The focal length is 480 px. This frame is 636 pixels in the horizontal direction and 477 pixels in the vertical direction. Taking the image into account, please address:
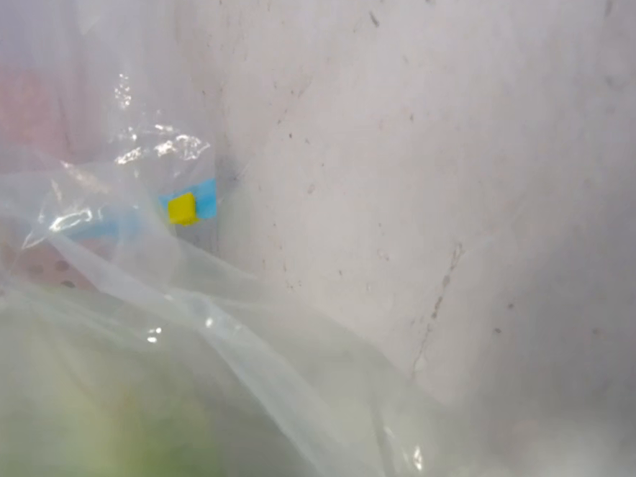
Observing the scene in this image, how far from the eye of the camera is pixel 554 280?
0.314 ft

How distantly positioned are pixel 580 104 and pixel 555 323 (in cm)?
4.3

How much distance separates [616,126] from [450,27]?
1.81 inches

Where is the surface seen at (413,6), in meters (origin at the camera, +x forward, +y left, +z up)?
(0.119, -0.024, 0.054)

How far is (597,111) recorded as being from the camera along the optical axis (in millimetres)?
84

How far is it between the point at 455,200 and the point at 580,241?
3.3cm

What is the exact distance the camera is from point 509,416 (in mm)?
109

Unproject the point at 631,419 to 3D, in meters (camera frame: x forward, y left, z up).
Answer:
(0.085, -0.062, -0.033)

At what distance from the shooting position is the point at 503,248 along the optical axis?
0.105 meters

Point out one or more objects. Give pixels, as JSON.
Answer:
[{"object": "zip-top bag", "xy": [151, 388]}]

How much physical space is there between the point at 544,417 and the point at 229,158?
149 millimetres

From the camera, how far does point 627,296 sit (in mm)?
83

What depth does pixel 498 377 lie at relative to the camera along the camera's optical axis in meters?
0.111

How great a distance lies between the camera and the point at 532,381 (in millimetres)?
103

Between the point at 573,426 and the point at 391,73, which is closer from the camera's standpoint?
the point at 573,426

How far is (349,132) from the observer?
14.4 centimetres
